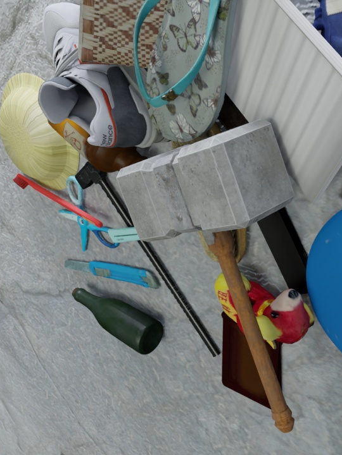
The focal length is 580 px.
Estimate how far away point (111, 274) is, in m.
0.898
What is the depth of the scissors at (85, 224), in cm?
88.4
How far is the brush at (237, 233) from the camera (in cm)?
66.4
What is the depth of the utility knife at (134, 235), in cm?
76.8
